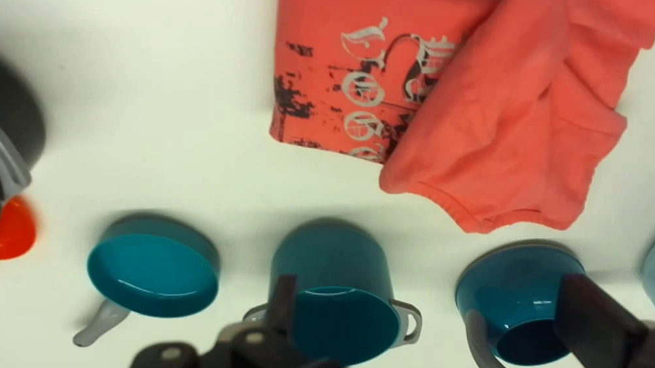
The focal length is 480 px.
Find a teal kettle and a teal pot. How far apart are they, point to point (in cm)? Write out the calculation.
Teal kettle: at (512, 290), depth: about 43.2 cm
Teal pot: at (333, 262), depth: about 38.5 cm
Offset in the image plane: about 16.4 cm
Depth offset = 43.2 - 38.5 = 4.7 cm
Total distance = sqrt(offset in the image plane^2 + depth offset^2) = sqrt(16.4^2 + 4.7^2) = 17.1 cm
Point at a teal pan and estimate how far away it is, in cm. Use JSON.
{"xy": [153, 267], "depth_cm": 45.3}
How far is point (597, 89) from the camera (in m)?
0.315
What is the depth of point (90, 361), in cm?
57.5
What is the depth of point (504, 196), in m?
0.343
